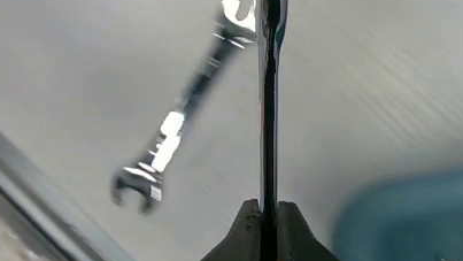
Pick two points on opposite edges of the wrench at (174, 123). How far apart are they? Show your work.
Actual size ≈ 12.9 cm
Edge pixels: (136, 190), (236, 18)
Size in pixels = √((236 - 136)² + (190 - 18)²) = 199 px
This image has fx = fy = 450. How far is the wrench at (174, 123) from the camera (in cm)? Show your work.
Depth = focal length · actual size / size in pixels = 450 · 12.9 / 199 = 29.2 cm
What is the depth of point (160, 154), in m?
0.292
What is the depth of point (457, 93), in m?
0.271
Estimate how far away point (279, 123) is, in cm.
28.4
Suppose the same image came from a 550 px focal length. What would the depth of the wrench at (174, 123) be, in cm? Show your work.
Depth = focal length · actual size / size in pixels = 550 · 12.9 / 199 = 35.7 cm
